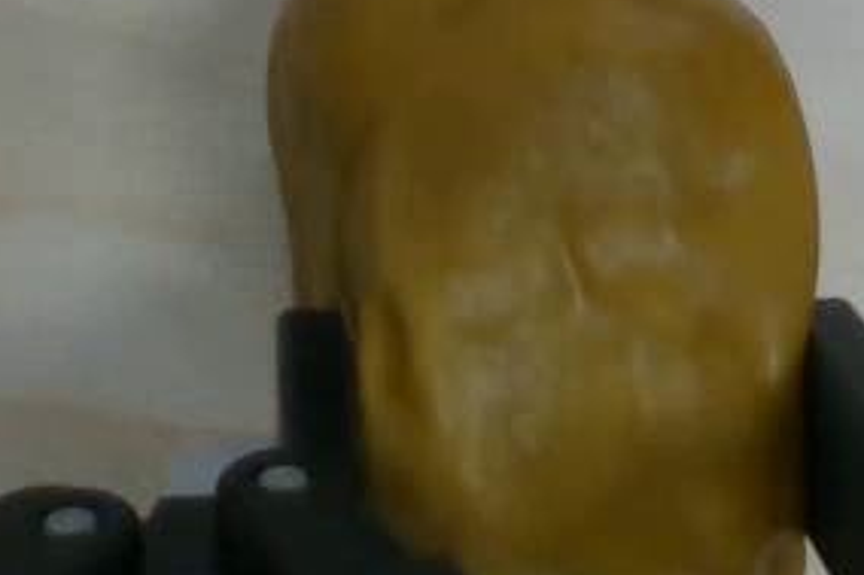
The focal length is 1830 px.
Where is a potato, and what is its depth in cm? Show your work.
Pixel: (543, 141)
Edges: (345, 315), (817, 242)
Size in pixels = √((817 − 345)² + (315 − 242)²) = 478 px
Real size ≈ 4.6 cm
Distance = focal length × real size / size in pixels = 1830 × 4.6 / 478 = 17.6 cm
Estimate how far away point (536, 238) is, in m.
0.168
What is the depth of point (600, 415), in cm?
16.5
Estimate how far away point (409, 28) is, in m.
0.186
